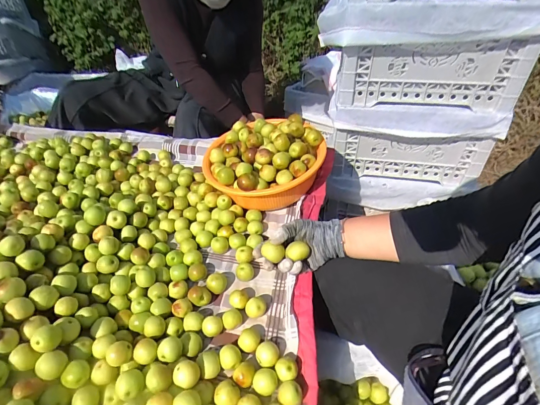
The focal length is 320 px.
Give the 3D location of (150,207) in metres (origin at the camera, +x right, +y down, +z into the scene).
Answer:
(-0.241, 0.009, 0.640)

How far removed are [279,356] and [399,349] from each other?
0.187m

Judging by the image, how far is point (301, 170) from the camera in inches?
24.25

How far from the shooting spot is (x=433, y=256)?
0.424m

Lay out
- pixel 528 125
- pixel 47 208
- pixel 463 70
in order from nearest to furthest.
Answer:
pixel 47 208 → pixel 463 70 → pixel 528 125

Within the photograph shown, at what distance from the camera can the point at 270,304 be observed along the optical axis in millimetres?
531

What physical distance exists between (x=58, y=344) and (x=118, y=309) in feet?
0.325

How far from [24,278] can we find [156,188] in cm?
28.8

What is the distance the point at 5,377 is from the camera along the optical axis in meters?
0.387

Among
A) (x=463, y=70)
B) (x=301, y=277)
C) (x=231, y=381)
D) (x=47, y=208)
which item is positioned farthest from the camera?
(x=463, y=70)

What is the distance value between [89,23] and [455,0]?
82.02 inches

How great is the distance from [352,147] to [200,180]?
1.453 ft

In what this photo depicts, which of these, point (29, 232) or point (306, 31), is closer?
point (29, 232)

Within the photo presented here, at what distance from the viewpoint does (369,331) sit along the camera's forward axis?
500 millimetres

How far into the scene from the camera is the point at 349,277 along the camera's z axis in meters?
0.511

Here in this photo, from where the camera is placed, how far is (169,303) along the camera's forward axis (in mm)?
514

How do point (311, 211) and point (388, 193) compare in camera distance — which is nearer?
point (311, 211)

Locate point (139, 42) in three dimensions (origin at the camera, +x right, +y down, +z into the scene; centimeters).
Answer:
(-87.5, -106.8, 212.8)

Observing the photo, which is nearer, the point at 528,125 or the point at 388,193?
the point at 388,193

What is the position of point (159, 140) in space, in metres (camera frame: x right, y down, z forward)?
(-0.309, -0.174, 0.888)

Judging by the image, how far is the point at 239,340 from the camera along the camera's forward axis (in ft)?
1.550

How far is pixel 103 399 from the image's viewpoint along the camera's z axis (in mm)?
415

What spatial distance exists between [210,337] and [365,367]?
32.8 cm
